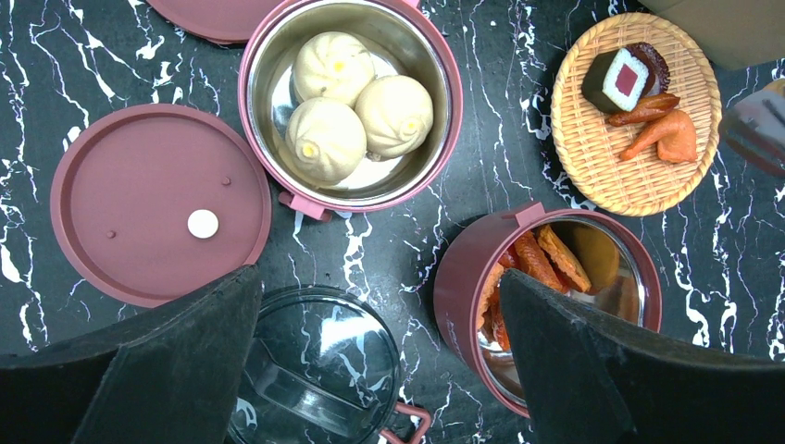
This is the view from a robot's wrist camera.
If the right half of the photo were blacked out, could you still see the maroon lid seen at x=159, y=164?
Yes.
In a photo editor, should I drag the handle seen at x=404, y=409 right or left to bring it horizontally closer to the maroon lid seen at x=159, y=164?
Left.
